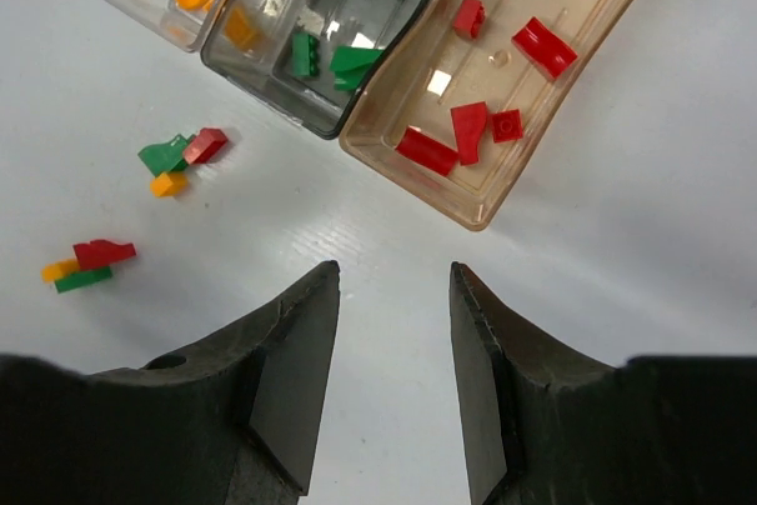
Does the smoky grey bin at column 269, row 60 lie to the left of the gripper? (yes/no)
Yes.
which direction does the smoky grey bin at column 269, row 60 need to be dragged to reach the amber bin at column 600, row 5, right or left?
right
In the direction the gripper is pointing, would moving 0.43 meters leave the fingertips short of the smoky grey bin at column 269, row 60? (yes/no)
No.
